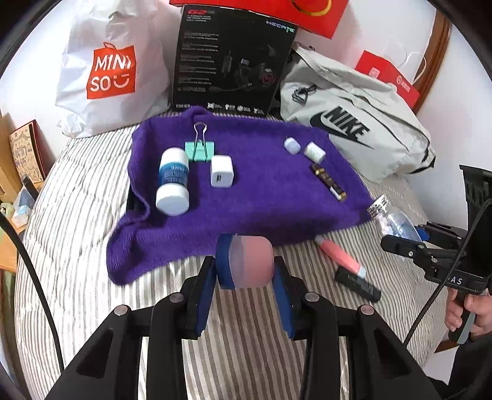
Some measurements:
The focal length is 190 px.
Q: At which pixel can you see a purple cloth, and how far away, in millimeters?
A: [261, 197], 241 mm
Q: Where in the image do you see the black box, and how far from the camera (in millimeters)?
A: [231, 58], 259 mm
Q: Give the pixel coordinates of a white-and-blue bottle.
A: [172, 182]
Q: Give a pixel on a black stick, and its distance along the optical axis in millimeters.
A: [358, 284], 189 mm
